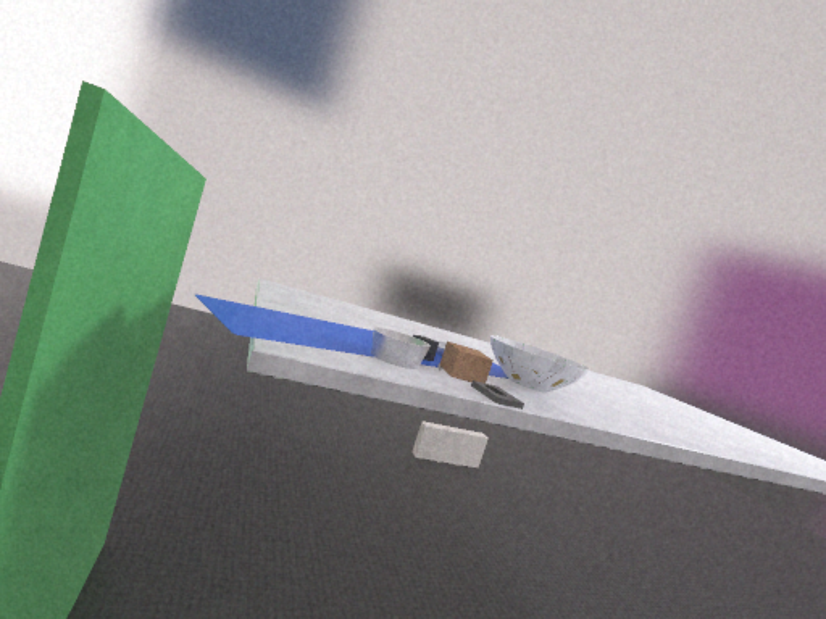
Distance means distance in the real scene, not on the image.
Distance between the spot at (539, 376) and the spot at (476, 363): 16.1 centimetres
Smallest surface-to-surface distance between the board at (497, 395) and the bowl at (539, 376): 11.4 centimetres
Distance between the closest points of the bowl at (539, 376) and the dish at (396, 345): 18.3 centimetres
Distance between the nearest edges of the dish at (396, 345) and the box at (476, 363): 4.8 centimetres
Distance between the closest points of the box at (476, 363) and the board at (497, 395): 1.8 centimetres
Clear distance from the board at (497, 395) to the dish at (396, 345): 8.7 centimetres
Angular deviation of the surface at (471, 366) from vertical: 0 degrees
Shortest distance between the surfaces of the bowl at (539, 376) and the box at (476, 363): 5.8 centimetres
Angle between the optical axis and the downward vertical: 86 degrees
